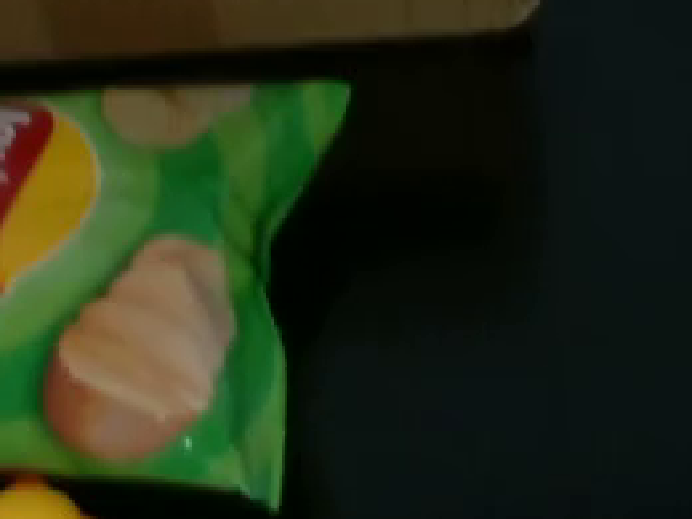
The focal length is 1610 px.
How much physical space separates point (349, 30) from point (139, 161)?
111 mm

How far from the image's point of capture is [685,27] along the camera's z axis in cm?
52.4

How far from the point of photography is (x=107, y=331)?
0.404 metres

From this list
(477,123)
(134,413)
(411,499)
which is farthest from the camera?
(477,123)

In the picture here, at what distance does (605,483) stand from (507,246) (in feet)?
0.262

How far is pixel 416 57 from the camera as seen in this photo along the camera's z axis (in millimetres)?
523

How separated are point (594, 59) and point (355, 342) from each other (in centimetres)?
12.7

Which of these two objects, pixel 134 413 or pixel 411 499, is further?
pixel 411 499

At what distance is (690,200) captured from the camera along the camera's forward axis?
0.493 m

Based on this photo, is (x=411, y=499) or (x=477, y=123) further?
(x=477, y=123)

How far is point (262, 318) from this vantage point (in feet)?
1.391

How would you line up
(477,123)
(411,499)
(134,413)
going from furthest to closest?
(477,123) > (411,499) > (134,413)

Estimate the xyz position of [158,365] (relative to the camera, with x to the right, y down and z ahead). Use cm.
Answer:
(-4.5, 2.6, 40.1)

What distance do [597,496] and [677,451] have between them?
2.7 centimetres

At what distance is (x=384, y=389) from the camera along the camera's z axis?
0.468 metres

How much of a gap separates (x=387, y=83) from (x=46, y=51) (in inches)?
4.22

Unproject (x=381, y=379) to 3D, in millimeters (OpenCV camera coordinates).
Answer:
(10, 35, 469)

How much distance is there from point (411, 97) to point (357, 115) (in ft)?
0.060

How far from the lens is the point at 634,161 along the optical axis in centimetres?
50.0

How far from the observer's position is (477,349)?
18.57 inches

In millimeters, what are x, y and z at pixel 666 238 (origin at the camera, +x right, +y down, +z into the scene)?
(98, -6, 486)

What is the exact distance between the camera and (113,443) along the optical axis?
40.1 centimetres

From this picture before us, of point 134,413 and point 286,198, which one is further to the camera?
point 286,198
